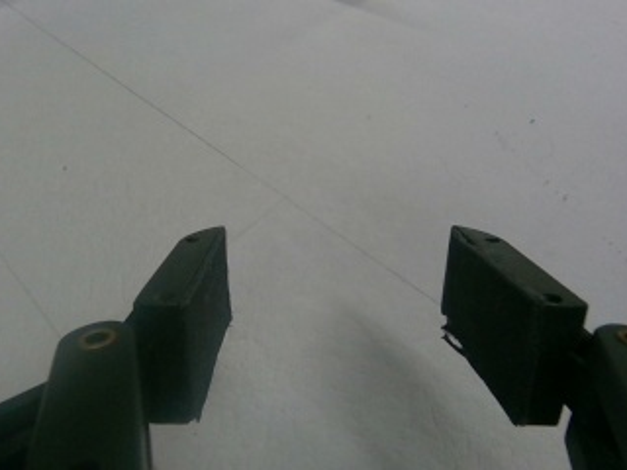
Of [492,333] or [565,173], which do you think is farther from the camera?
[565,173]

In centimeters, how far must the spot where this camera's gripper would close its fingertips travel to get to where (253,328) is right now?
4.5

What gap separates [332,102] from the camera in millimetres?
208

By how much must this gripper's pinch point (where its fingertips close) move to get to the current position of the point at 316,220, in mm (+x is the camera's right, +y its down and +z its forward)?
(-4, -12, 53)

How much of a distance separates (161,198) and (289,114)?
0.073 meters

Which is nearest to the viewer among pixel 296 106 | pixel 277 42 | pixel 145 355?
pixel 145 355

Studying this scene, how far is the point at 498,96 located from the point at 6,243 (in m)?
0.226

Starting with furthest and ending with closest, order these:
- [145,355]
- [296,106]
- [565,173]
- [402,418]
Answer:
[296,106] > [565,173] > [402,418] > [145,355]

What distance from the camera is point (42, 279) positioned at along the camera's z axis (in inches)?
6.03

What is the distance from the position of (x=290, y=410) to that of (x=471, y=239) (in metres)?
0.073

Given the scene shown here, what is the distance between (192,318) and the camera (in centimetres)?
7.2

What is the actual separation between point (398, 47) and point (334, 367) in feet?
0.592

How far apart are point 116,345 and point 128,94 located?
0.189 metres

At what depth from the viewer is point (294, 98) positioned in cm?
21.1

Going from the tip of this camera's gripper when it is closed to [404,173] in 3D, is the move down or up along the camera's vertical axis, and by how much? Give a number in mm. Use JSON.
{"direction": "up", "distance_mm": 32}

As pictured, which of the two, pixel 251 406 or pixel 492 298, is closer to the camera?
pixel 492 298

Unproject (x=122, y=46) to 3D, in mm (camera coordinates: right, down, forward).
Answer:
(-112, -111, 245)

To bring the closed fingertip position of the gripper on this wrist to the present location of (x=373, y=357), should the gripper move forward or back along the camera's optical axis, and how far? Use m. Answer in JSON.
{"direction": "forward", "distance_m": 0.022}

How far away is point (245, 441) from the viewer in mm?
120

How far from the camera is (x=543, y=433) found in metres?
0.118

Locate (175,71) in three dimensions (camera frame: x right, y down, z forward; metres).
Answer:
(-0.075, -0.089, 0.227)

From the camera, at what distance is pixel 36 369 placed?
0.438 ft

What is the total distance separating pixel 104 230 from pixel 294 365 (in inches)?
3.68

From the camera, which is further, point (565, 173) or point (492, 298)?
point (565, 173)

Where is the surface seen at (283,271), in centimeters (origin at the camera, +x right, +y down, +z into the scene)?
(-1.1, 1.3, 15.3)

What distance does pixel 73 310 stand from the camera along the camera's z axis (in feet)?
0.477

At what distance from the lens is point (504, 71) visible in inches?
8.65
